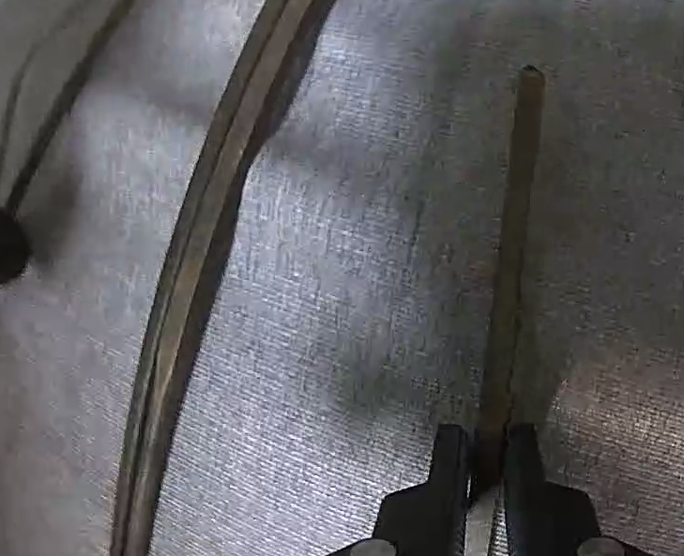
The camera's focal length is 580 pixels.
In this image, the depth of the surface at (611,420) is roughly 11.4 centimeters.
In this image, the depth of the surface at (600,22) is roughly 12.2 centimeters.
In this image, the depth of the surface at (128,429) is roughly 15.4 centimeters.
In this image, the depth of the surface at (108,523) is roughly 15.6 centimeters.
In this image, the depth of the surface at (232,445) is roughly 14.3 centimeters.
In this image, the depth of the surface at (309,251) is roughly 13.9 centimeters.
